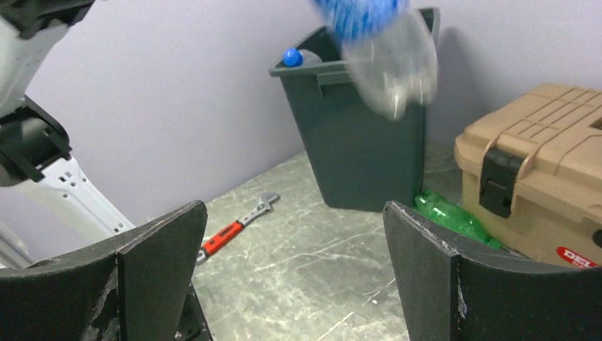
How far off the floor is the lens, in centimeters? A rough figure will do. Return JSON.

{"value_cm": 49}

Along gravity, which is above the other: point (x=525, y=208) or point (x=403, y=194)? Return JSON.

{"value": "point (x=525, y=208)"}

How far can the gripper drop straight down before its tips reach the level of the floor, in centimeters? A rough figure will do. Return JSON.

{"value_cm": 39}

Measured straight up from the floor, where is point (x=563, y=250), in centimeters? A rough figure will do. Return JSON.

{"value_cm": 7}

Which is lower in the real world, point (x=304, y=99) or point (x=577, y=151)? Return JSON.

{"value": "point (x=577, y=151)"}

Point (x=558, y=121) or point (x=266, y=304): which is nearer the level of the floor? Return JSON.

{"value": "point (x=266, y=304)"}

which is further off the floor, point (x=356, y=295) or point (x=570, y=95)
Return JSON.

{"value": "point (x=570, y=95)"}

